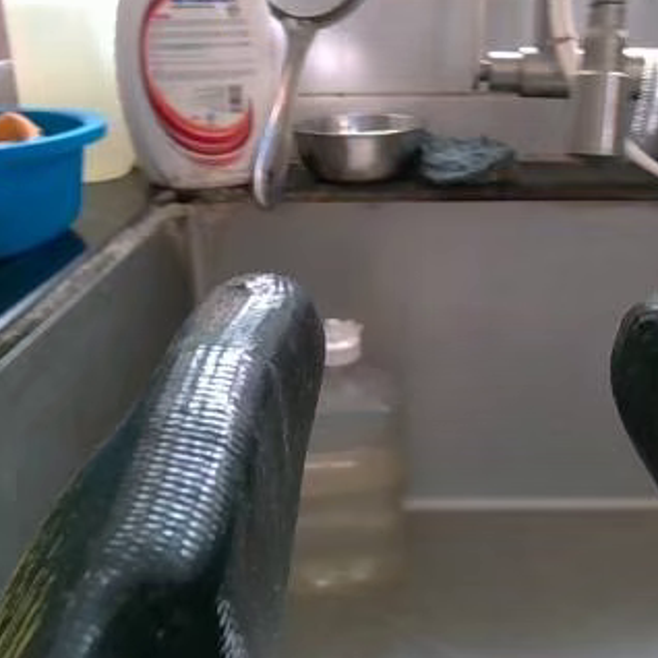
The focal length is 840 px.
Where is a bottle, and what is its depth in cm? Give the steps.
Pixel: (342, 458)
Opposite edges: (342, 591), (372, 366)
Size in pixels = sqrt((372 - 342)**2 + (591 - 366)**2) = 227 px
True size ~ 13.7 cm
Depth = focal length * true size / size in pixels = 840 * 13.7 / 227 = 50.7 cm
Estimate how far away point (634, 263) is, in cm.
50.3
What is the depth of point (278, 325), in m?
0.086
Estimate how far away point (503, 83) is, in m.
0.485
